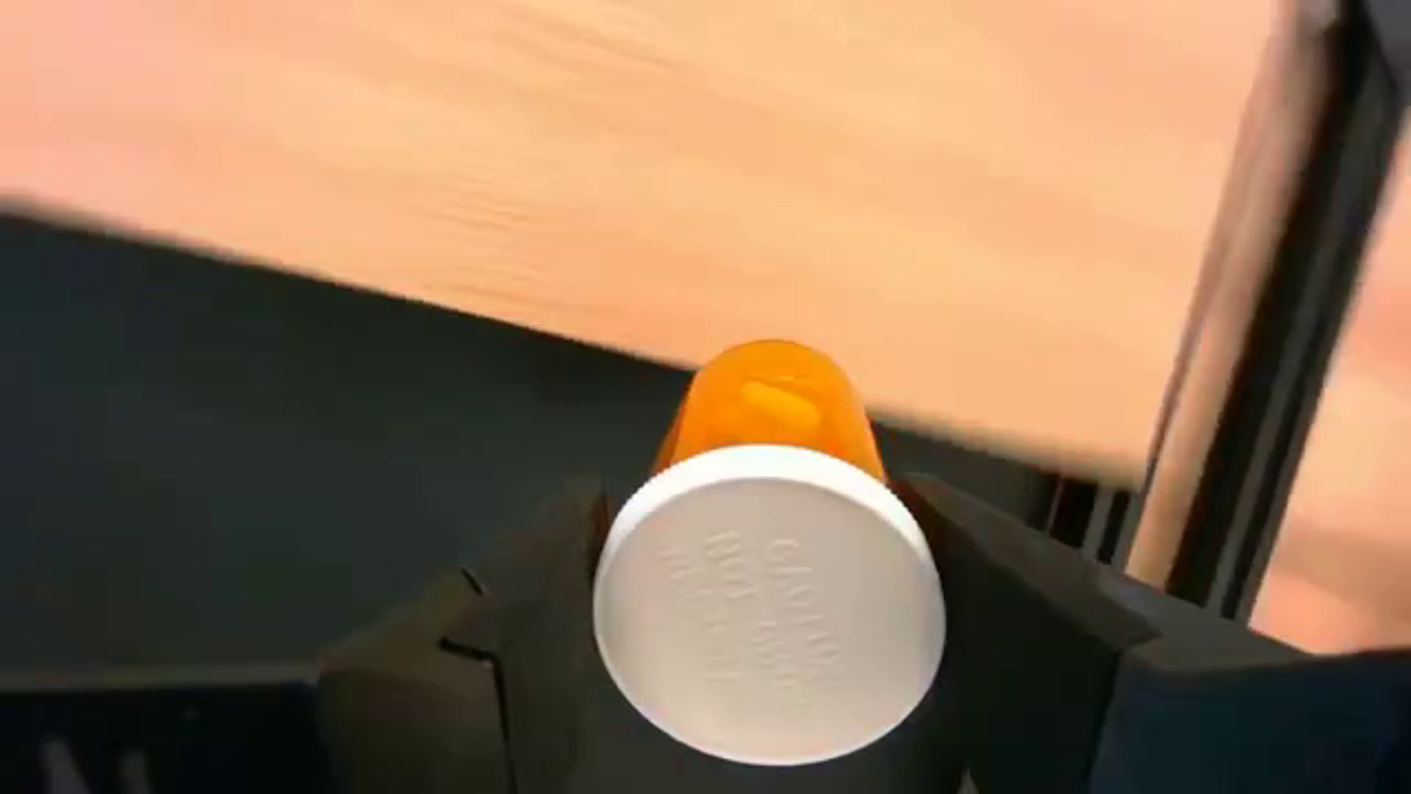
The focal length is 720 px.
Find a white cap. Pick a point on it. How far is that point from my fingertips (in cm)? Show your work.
Where the fingertips would meet: pixel (772, 515), depth ≈ 10.9 cm
White cap: pixel (772, 607), depth ≈ 8.8 cm
Ahead = object depth - fingertip depth = 8.8 - 10.9 = -2.1 cm
Right of the fingertips ≈ -0.2 cm
Down from the fingertips ≈ 0.8 cm
Distance = sqrt(ahead^2 + right^2 + down^2) = sqrt((-2.1)^2 + (-0.2)^2 + 0.8^2) = 2.3 cm
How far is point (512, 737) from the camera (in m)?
0.066
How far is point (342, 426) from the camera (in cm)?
25.2
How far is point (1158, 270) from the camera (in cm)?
22.2
